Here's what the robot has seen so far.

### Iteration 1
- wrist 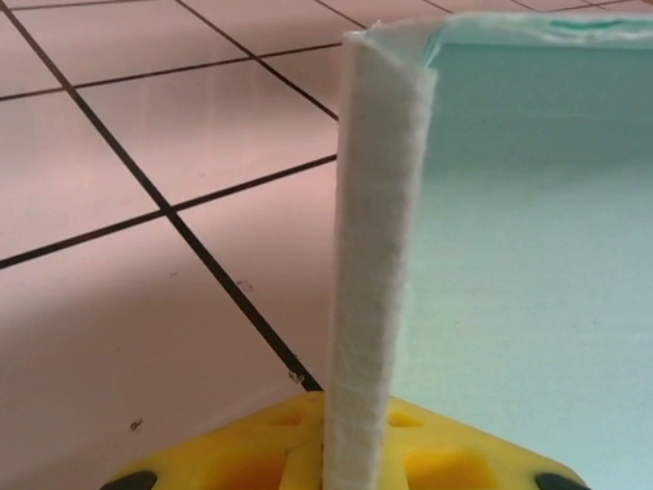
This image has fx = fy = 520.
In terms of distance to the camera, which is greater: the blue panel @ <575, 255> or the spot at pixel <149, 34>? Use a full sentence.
Comparing how far the blue panel @ <575, 255> and the spot at pixel <149, 34> are from the camera, the farther is the spot at pixel <149, 34>.
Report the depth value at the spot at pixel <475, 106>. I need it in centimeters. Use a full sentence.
The camera depth at the spot at pixel <475, 106> is 8.1 centimetres.
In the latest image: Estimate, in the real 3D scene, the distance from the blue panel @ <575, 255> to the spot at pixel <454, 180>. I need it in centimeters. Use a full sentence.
The Euclidean distance from the blue panel @ <575, 255> to the spot at pixel <454, 180> measures 2.9 centimetres.
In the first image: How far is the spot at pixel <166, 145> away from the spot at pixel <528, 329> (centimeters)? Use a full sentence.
The segment joining the spot at pixel <166, 145> and the spot at pixel <528, 329> has a length of 16.3 centimetres.

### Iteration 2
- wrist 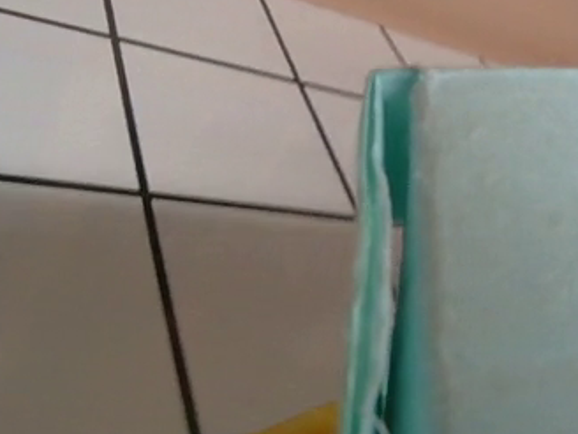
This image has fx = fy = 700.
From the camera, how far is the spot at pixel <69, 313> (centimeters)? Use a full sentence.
In camera coordinates, the spot at pixel <69, 313> has a depth of 21.7 centimetres.
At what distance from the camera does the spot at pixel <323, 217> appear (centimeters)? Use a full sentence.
From the lens, the spot at pixel <323, 217> is about 30.4 centimetres away.
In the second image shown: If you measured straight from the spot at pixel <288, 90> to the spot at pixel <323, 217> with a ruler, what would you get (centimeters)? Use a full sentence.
The actual distance between the spot at pixel <288, 90> and the spot at pixel <323, 217> is close to 9.2 centimetres.
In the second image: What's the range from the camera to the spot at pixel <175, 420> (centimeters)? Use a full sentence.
In camera coordinates, the spot at pixel <175, 420> has a depth of 20.7 centimetres.
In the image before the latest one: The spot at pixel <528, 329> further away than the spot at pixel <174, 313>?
No
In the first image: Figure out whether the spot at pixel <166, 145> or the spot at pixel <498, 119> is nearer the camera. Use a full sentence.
For the spot at pixel <498, 119> versus the spot at pixel <166, 145>, closer to the camera is the spot at pixel <498, 119>.
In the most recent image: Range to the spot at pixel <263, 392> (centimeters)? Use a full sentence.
The camera depth at the spot at pixel <263, 392> is 22.7 centimetres.
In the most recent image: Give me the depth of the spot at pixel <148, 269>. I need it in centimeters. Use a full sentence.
The estimated depth of the spot at pixel <148, 269> from the camera is 24.2 centimetres.
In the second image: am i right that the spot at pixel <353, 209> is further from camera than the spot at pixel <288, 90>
No
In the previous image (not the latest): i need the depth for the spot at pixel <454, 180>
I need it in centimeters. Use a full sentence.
The distance from the camera to the spot at pixel <454, 180> is 8.8 centimetres.
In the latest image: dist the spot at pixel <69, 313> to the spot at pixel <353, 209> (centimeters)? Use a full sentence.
As the crow flies, the spot at pixel <69, 313> to the spot at pixel <353, 209> is 14.2 centimetres.
